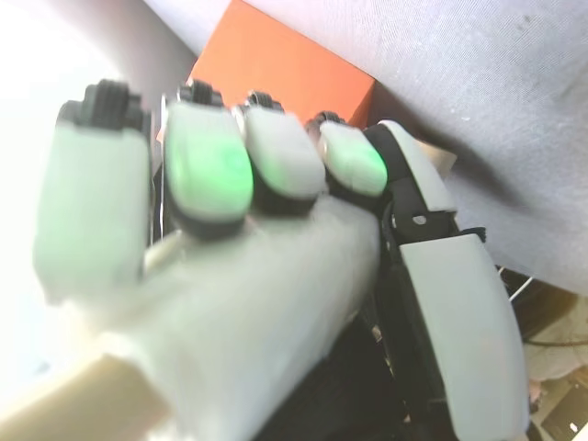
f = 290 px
Guess how far the spot at (245, 24) is from the lens. Measure in cm.

roughly 16.2 cm

What's the straight distance from the spot at (223, 43) over to the spot at (225, 65) (cm)?

roughly 1.3 cm

Depth of the spot at (236, 62) from the viewer (cm)?

roughly 16.6 cm

Camera distance of the spot at (288, 97) (cm)?

roughly 16.5 cm

Now find how far the spot at (236, 62) is from the spot at (344, 94). Measure in cm.

roughly 6.5 cm

In this picture, how far from the camera is the spot at (254, 33) (cm)?

roughly 16.2 cm

